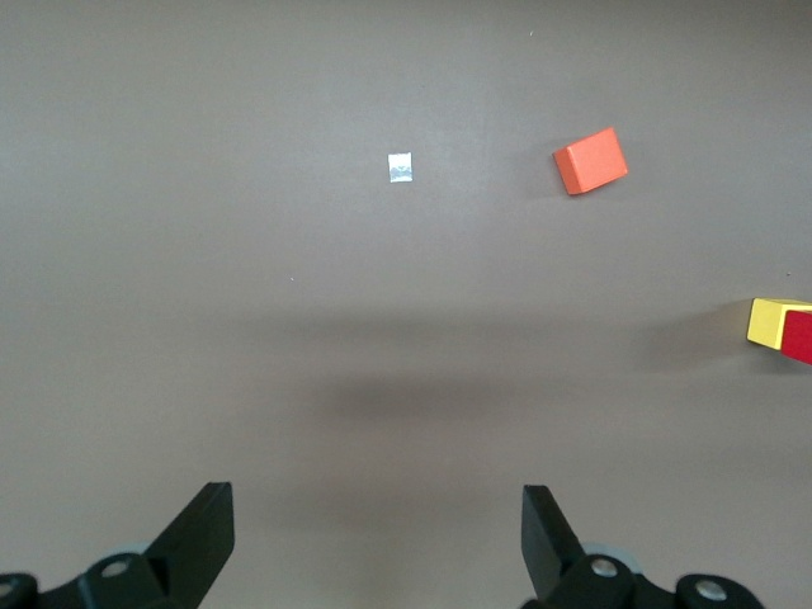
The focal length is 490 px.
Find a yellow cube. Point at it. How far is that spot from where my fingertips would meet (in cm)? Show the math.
Where the fingertips would meet: pixel (379, 495), depth ~ 16.4 cm
Yellow cube: pixel (768, 314), depth ~ 53.4 cm
Forward = object depth - fingertip depth = 53.4 - 16.4 = 37.0 cm
Right of the fingertips ~ 40.3 cm
Down from the fingertips ~ -5.8 cm
Total distance = sqrt(forward**2 + right**2 + down**2) = sqrt(37.0**2 + 40.3**2 + (-5.8)**2) = 55.0 cm
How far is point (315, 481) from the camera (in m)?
0.599
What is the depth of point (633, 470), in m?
0.594
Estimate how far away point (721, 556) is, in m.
0.616
